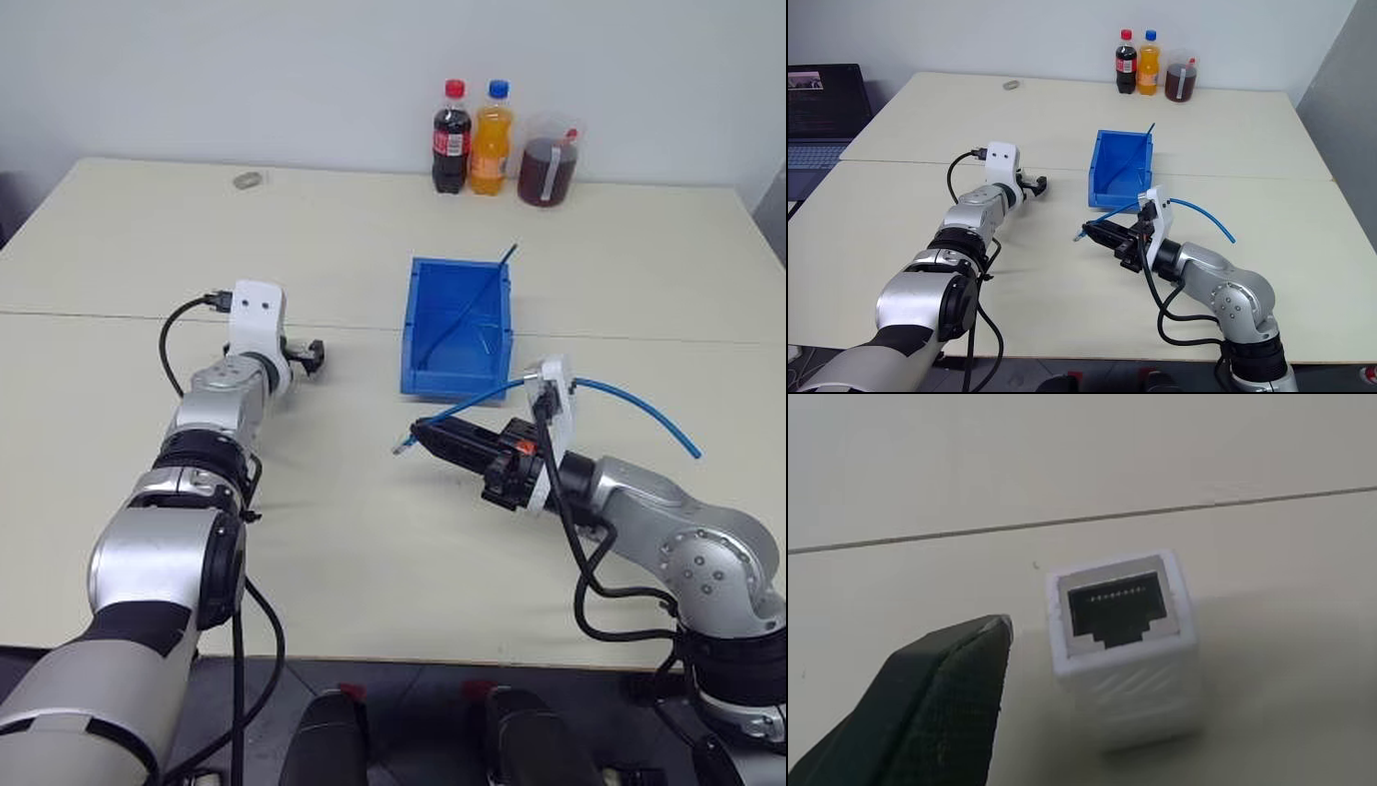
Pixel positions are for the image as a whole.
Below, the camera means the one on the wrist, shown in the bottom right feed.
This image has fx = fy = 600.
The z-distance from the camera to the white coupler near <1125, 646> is 8.7 centimetres.
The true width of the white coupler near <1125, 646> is 2.1 centimetres.
